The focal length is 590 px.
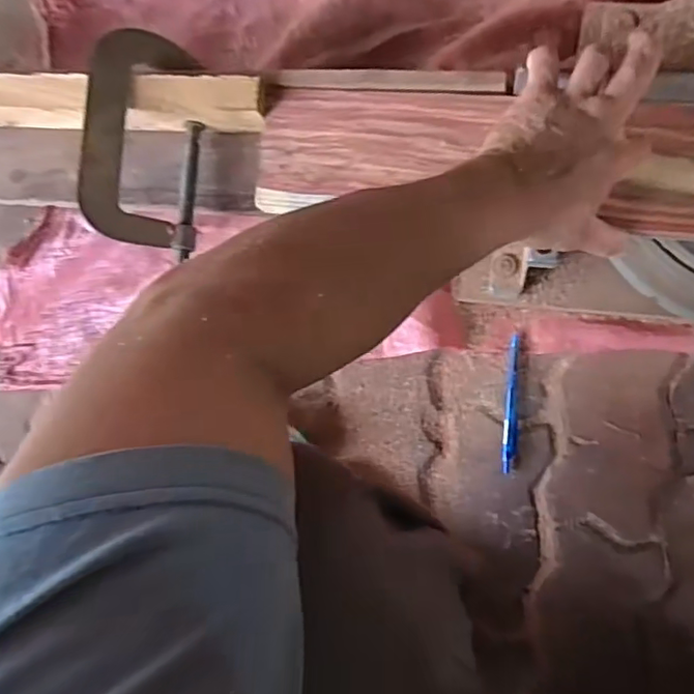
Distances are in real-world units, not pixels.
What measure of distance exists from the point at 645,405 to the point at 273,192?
400 mm

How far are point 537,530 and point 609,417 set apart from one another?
0.444ft

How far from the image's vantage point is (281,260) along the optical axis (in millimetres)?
249

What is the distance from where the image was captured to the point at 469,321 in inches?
23.57

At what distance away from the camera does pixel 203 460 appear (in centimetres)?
17.9

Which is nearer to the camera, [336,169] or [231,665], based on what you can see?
[231,665]

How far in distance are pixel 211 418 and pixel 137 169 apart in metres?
0.45

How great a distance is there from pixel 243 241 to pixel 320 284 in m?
0.04

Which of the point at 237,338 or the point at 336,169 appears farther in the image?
the point at 336,169

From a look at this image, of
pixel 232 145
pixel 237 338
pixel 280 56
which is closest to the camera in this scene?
pixel 237 338

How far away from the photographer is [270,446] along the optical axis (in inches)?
8.37

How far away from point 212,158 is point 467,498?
0.41 metres

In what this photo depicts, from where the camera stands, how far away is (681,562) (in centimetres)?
54.2

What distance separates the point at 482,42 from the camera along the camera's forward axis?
585 millimetres

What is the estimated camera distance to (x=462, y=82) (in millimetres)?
476

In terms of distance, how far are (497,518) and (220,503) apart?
1.555 feet

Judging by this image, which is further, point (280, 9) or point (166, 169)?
point (280, 9)

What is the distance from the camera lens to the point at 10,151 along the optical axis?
59.3cm

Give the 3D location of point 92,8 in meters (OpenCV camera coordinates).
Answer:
(-0.276, -0.371, 0.708)

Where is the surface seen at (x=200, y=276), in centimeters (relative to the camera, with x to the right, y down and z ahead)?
(-5.7, -2.7, 24.5)

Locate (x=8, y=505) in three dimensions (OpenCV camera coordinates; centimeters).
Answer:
(-9.1, 4.4, 17.1)

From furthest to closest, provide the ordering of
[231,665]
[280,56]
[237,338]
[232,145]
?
1. [280,56]
2. [232,145]
3. [237,338]
4. [231,665]

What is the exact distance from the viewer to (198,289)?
0.763 feet
